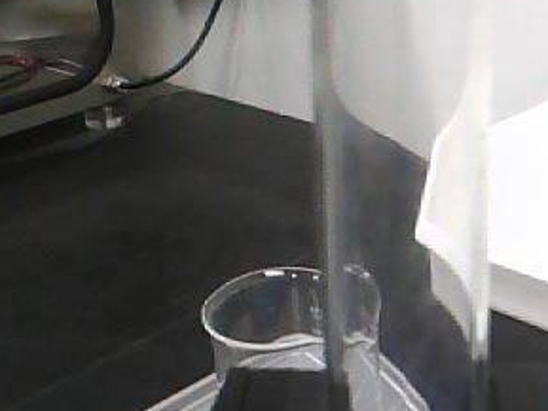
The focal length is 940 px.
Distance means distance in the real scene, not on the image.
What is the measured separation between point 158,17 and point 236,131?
16.1 cm

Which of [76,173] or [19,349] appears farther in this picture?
[76,173]

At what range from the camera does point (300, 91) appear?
3.472 ft

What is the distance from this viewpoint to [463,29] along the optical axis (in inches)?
3.89

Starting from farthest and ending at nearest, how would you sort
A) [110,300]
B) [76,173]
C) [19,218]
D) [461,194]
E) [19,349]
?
[76,173] > [19,218] > [110,300] > [19,349] > [461,194]

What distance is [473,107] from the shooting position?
0.099 meters

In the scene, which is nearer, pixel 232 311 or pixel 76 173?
pixel 232 311

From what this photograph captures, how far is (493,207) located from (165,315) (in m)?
0.257

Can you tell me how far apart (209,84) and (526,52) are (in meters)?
0.476

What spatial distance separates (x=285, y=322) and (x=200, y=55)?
0.712 m

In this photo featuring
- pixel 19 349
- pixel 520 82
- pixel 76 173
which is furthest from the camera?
pixel 76 173

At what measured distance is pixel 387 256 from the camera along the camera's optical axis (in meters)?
0.105

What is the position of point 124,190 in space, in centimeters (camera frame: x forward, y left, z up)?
(96.0, 14.7, 1.5)

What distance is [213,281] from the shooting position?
762mm

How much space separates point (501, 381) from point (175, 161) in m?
0.933

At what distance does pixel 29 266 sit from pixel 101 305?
0.356 feet

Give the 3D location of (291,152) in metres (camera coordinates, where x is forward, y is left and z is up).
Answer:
(1.027, -0.018, 0.058)

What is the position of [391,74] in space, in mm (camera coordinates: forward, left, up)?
(98, -12, 14)

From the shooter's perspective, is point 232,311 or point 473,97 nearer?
point 473,97

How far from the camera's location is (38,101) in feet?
3.461

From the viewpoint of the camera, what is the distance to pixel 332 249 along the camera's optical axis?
0.344 feet

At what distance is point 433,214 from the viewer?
0.100 metres

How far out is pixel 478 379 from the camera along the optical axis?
102 mm
